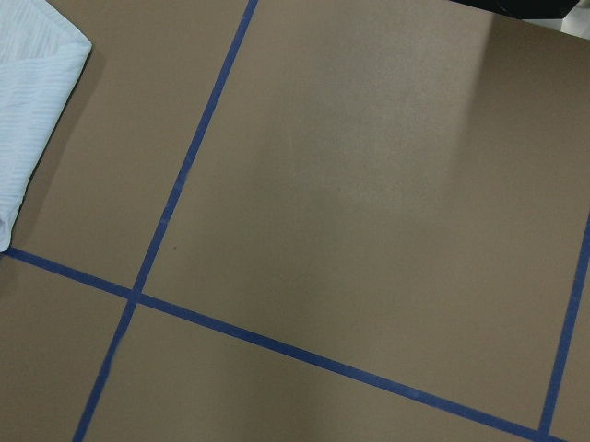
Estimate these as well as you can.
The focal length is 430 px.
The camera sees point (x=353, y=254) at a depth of 41.6 centimeters.
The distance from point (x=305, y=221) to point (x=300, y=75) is 15.6 centimeters.
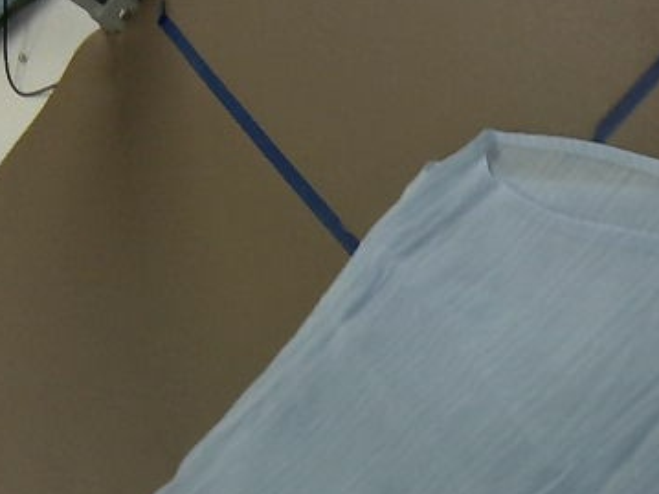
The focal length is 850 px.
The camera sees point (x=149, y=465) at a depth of 54.3 centimeters.
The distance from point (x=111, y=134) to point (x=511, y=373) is 38.5 centimeters.
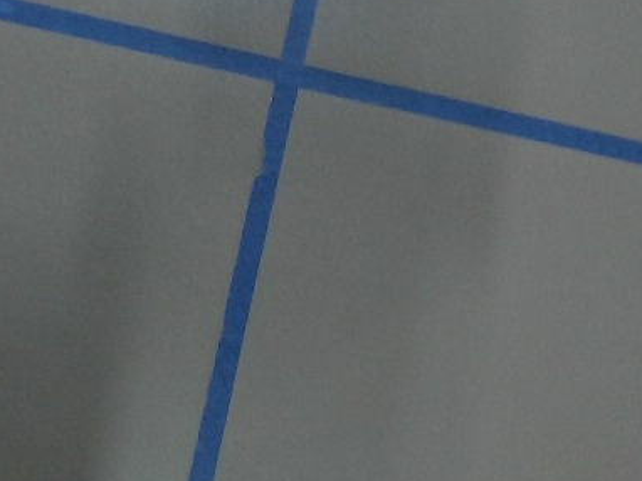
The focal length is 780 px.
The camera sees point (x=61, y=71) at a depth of 30.8 centimeters.
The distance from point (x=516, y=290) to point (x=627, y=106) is 9.3 centimeters.
